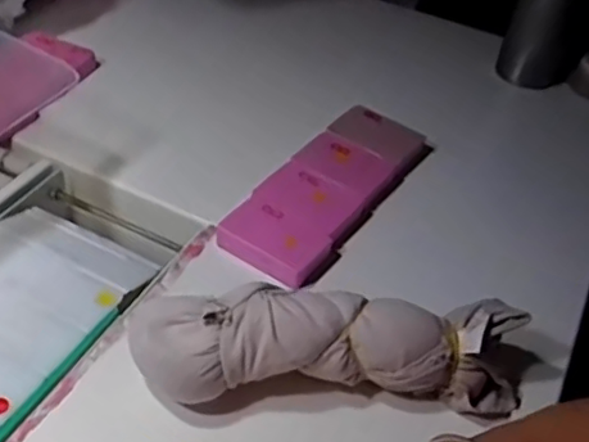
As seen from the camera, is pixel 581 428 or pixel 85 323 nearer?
pixel 581 428

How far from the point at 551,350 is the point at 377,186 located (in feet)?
0.575

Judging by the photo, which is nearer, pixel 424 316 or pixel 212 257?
pixel 424 316

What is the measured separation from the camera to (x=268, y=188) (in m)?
0.536

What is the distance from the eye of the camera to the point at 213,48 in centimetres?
81.8

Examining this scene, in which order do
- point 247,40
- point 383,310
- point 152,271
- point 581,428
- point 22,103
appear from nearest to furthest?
1. point 581,428
2. point 383,310
3. point 152,271
4. point 22,103
5. point 247,40

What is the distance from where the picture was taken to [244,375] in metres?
0.402

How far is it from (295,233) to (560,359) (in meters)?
0.190

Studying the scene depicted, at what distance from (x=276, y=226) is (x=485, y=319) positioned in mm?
154

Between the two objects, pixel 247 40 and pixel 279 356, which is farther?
pixel 247 40

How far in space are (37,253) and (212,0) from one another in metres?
0.463

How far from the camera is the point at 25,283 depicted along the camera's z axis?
450 millimetres

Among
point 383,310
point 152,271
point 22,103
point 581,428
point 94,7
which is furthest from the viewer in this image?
point 94,7

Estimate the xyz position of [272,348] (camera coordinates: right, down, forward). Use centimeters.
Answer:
(-1.2, 7.0, 39.4)

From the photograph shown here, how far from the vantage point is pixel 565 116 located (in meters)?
0.745

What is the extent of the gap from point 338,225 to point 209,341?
0.171m

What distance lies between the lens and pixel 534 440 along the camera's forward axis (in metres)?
0.332

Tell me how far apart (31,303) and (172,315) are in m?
0.103

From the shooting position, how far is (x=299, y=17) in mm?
829

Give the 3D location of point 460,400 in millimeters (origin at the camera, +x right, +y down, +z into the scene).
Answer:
(96, 105, 429)

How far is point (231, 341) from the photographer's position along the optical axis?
39.1 centimetres

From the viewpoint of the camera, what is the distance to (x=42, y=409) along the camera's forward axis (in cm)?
39.5

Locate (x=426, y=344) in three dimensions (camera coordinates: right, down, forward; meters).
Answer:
(0.075, 0.071, 0.421)
